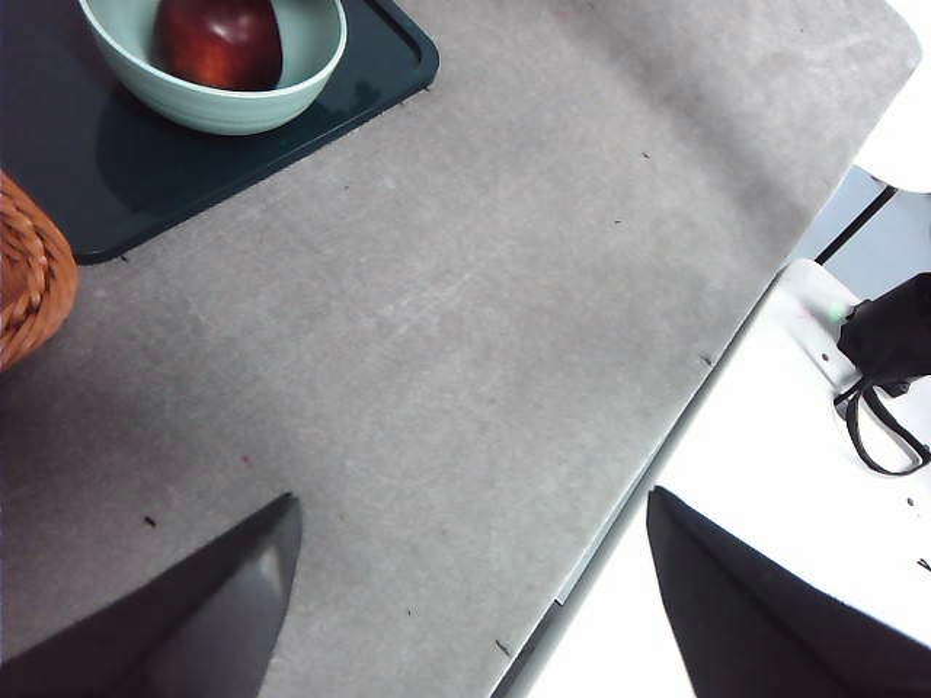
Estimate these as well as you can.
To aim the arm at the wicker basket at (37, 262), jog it 15.4 cm to the left and 1.9 cm up.
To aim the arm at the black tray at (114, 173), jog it 17.4 cm to the left and 3.9 cm up.
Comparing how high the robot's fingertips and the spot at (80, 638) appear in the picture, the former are higher.
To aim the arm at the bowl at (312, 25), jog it 8.9 cm to the left and 11.0 cm up.
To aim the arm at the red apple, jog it 12.0 cm to the left and 9.6 cm up.
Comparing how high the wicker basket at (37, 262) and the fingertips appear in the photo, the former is higher.
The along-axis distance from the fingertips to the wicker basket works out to 12.2 cm.
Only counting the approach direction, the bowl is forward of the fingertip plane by 29.0 cm.
